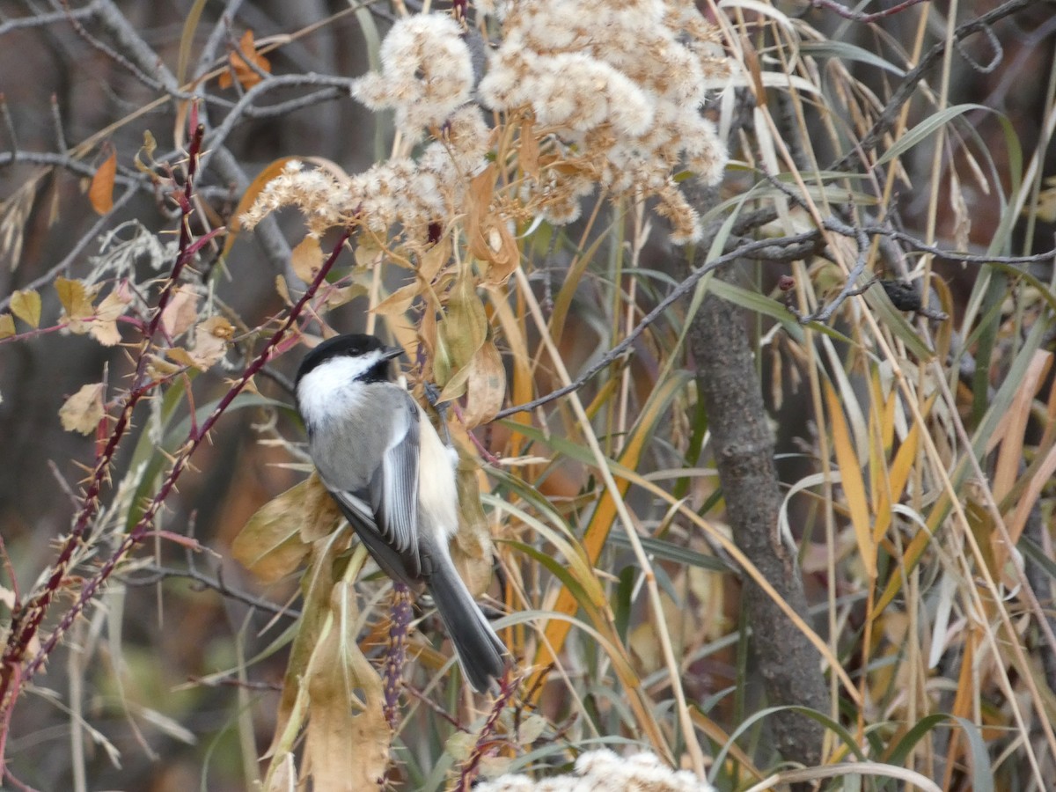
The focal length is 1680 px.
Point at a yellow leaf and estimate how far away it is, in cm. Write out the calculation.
Pixel: (852, 481)
Endpoints: (827, 382), (873, 579)
Size in pixels = √((873 − 827)² + (579 − 382)²) = 202 px
Actual size ≈ 7.4 cm
Depth = focal length × actual size / size in pixels = 1680 × 7.4 / 202 = 61.5 cm
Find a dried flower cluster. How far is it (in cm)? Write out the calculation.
Pixel: (385, 185)
Endpoints: (242, 221), (485, 159)
Size in pixels = √((485 − 242)² + (221 − 159)²) = 251 px
Actual size ≈ 7.7 cm
Depth = focal length × actual size / size in pixels = 1680 × 7.7 / 251 = 51.5 cm
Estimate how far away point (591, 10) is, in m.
0.517
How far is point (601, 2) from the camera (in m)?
0.515
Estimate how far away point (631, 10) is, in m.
0.515
